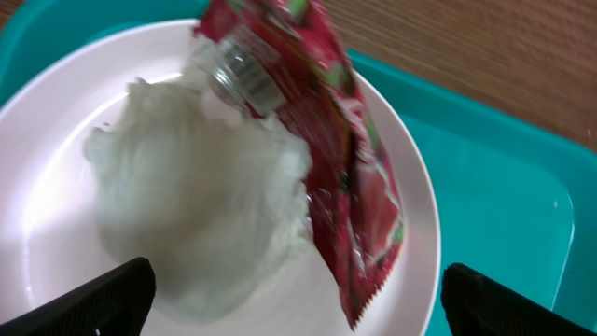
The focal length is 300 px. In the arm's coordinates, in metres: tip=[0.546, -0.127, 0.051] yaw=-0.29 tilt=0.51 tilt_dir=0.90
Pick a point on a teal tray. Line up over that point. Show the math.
Teal tray: at (515, 175)
Going straight down, the gripper lands at: (277, 243)
Gap right in the picture: about 0.135 m
Gap up in the picture: about 0.032 m
Picture right, in the arm's axes = (cos(yaw), sin(yaw)) = (cos(-0.29), sin(-0.29)) = (0.958, -0.286)
Picture up, in the arm's axes = (-sin(yaw), cos(yaw)) = (0.286, 0.958)
Move = gap right * picture right + gap up * picture up = 0.135 * (0.958, -0.286) + 0.032 * (0.286, 0.958) = (0.138, -0.008) m
New position = tip + move = (0.546, -0.127) + (0.138, -0.008) = (0.684, -0.135) m
Length of the move = sqrt(0.138^2 + (-0.008)^2) = 0.138 m
Lined up already (within 0.02 m)? 0.138 >= 0.02, so no
